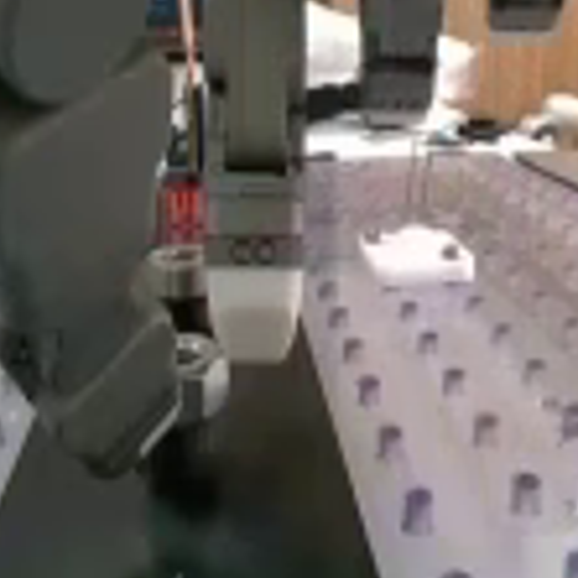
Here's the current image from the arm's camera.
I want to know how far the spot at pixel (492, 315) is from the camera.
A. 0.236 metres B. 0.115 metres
A. 0.236 metres
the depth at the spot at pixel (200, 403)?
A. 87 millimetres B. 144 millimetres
B. 144 millimetres
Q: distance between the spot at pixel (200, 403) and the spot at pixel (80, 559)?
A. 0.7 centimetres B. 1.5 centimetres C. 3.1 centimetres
C. 3.1 centimetres
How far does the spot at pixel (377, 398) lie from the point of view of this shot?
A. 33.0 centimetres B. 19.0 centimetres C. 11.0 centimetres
B. 19.0 centimetres
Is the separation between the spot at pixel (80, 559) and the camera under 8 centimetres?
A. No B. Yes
A. No
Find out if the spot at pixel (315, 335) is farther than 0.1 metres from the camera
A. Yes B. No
A. Yes
